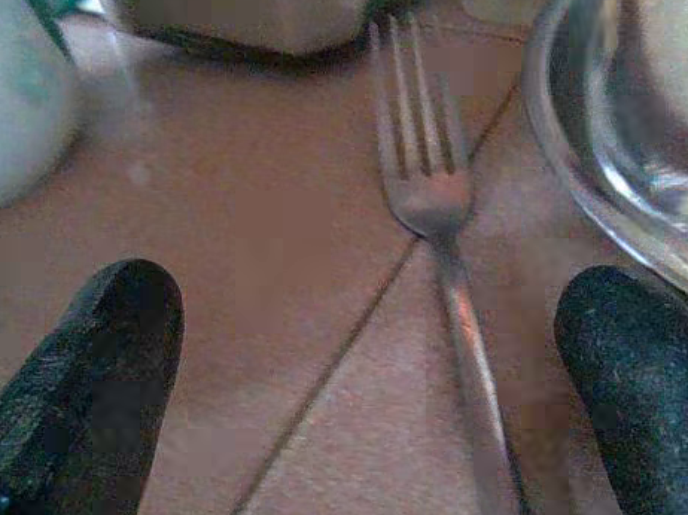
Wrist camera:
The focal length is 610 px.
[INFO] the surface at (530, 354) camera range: 4.8 inches
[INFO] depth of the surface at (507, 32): 8.0 inches
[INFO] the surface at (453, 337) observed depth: 5.0 inches
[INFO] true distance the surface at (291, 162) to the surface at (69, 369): 4.5 inches
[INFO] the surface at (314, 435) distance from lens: 4.6 inches
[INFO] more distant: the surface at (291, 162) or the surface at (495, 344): the surface at (291, 162)
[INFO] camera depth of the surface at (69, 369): 2.7 inches
